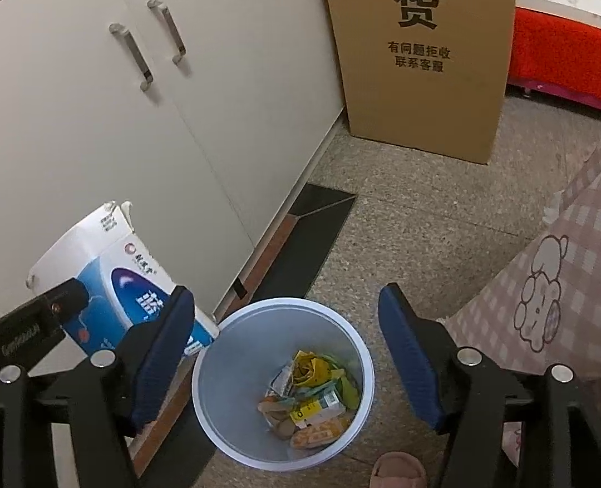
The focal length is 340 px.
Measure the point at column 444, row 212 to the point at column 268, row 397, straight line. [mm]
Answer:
Roughly 586 mm in a straight line.
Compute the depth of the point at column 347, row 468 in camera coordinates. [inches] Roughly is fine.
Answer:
The camera is 21 in from the point at column 347, row 468.
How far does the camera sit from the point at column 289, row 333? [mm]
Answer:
Maybe 562 mm.
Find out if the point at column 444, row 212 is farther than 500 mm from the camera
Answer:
yes
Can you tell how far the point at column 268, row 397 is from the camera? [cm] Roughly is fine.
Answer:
The point at column 268, row 397 sits about 62 cm away.
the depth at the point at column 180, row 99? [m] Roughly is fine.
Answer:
0.45 m.
